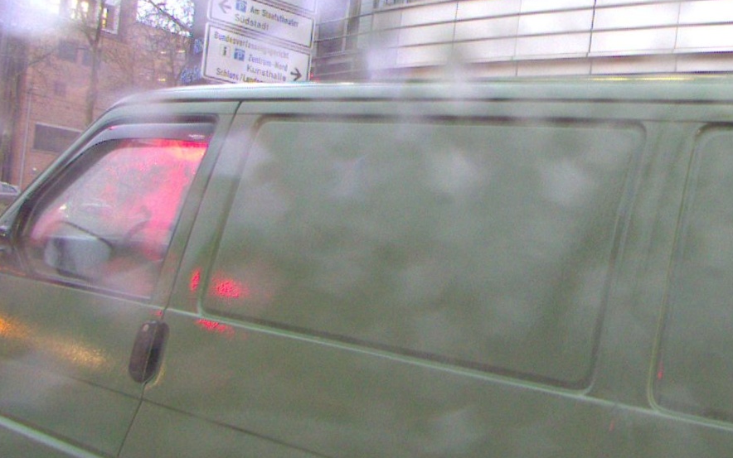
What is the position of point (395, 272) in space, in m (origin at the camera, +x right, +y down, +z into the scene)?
(0.06, 0.08, 1.65)

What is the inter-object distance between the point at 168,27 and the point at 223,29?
95cm

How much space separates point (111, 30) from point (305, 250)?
15.2 m

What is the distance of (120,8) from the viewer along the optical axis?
52.7 ft

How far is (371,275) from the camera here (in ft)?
5.62

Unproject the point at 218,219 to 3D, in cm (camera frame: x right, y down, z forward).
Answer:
(-36, -2, 222)

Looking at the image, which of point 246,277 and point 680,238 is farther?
point 246,277

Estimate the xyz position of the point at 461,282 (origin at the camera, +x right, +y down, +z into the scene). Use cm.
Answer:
(18, 10, 158)

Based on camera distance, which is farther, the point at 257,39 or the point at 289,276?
the point at 257,39

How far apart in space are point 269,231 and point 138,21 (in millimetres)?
14974

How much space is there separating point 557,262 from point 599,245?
8 centimetres

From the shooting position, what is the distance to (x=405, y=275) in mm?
1633

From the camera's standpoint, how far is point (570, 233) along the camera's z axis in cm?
159

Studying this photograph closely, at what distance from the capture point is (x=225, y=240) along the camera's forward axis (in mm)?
2206

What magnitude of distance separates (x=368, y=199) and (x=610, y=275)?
26.6 inches

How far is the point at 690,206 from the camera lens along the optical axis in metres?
1.32

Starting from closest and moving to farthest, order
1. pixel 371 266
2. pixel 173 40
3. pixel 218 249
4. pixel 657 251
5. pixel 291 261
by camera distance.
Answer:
pixel 657 251 → pixel 371 266 → pixel 291 261 → pixel 218 249 → pixel 173 40

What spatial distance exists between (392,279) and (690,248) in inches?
28.9

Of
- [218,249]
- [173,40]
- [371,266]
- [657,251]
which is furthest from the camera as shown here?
[173,40]

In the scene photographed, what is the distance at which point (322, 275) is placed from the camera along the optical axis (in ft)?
6.35

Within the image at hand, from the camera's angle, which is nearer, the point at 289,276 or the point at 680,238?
the point at 680,238

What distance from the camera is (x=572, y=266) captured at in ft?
5.23

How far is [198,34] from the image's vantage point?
53.6 ft
